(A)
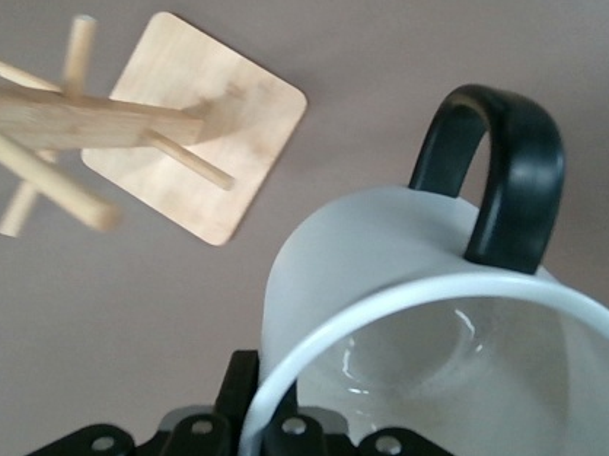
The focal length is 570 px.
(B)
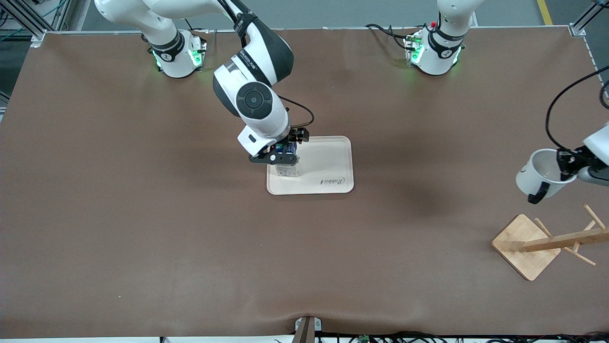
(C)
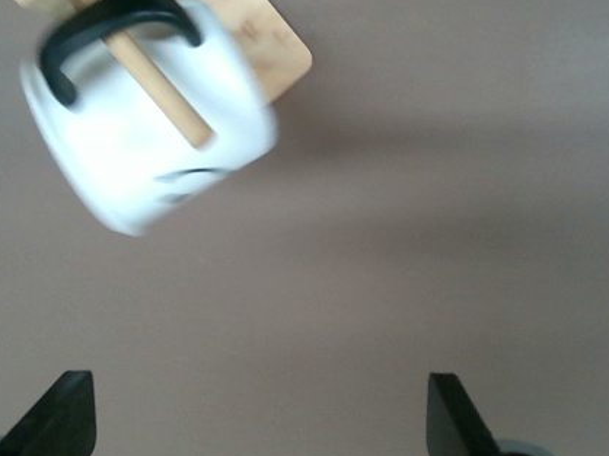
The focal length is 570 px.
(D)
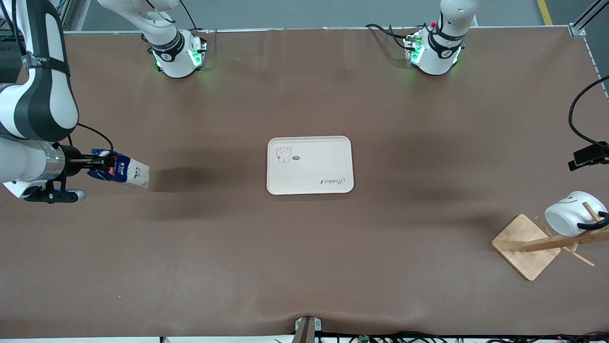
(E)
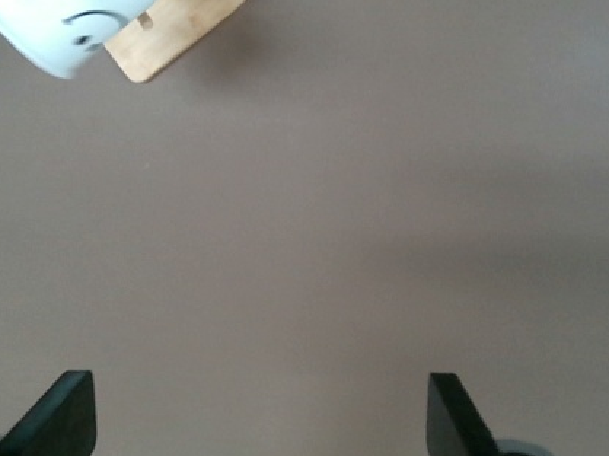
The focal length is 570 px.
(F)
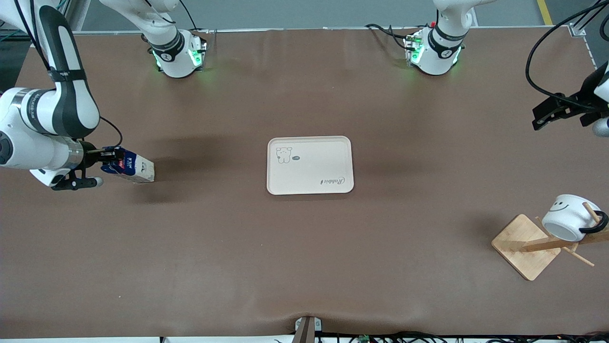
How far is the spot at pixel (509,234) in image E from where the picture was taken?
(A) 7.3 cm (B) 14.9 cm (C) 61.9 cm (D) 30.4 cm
C
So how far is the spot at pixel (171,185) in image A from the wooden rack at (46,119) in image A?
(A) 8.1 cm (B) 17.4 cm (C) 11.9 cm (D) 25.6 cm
D
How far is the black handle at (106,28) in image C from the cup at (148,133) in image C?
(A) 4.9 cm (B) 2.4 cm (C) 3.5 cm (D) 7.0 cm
A
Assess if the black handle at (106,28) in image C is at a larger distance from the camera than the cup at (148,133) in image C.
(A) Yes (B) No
B
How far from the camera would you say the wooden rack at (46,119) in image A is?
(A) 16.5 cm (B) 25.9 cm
B
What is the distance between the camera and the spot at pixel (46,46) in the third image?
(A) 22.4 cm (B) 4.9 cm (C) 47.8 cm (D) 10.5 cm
A
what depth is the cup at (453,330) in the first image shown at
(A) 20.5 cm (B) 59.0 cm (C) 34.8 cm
A
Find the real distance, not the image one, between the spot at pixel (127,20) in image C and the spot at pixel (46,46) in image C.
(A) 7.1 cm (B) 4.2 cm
B
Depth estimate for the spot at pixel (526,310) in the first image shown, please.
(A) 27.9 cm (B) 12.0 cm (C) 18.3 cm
C
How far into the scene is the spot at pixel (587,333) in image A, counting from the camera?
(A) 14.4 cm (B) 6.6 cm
A
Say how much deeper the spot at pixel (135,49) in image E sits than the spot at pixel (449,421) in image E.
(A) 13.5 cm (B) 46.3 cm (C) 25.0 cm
B
